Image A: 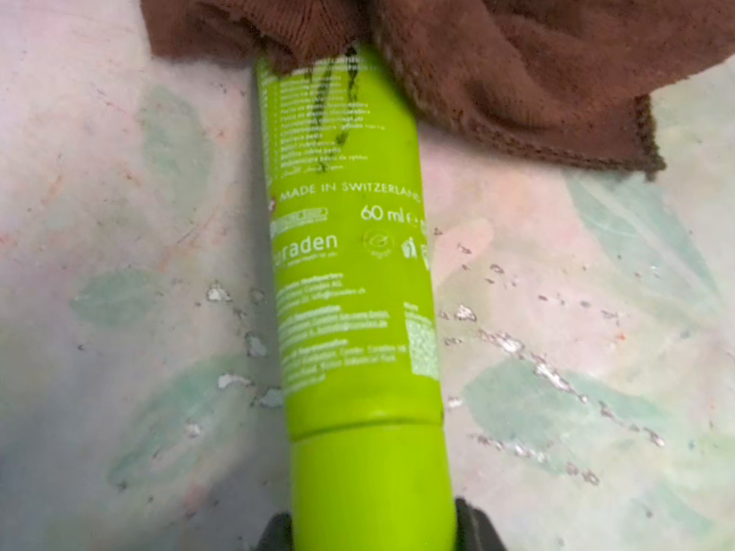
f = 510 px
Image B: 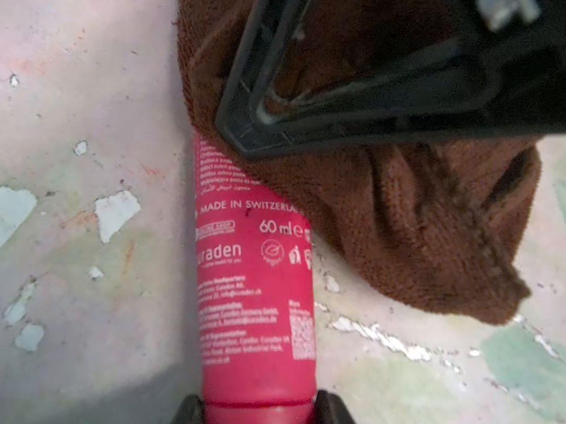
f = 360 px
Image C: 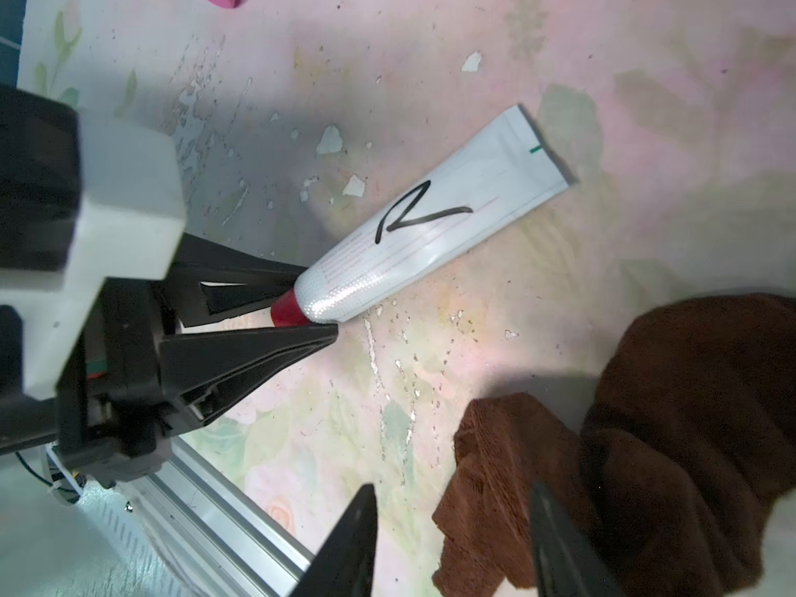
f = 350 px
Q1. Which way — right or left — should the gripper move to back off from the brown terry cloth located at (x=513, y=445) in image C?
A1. left

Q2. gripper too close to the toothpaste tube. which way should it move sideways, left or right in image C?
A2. left

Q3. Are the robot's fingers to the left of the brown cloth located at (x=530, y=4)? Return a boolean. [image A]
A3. true

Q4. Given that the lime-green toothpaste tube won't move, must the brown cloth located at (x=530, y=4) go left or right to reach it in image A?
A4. left

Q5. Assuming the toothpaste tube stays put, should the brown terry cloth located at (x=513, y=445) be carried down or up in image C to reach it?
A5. up

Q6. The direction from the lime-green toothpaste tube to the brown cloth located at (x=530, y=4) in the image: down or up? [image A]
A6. up

